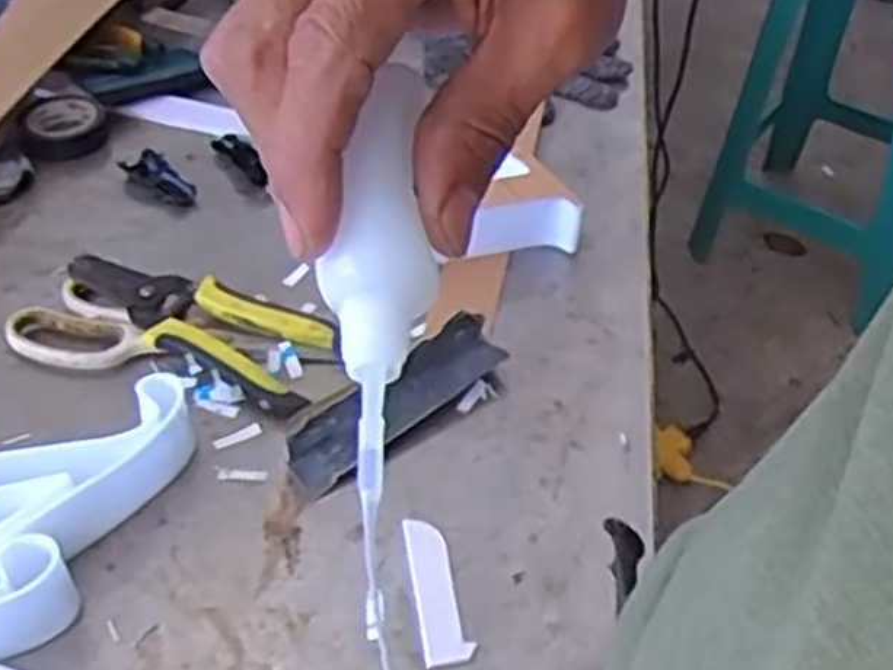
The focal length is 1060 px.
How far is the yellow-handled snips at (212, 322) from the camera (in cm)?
60.9
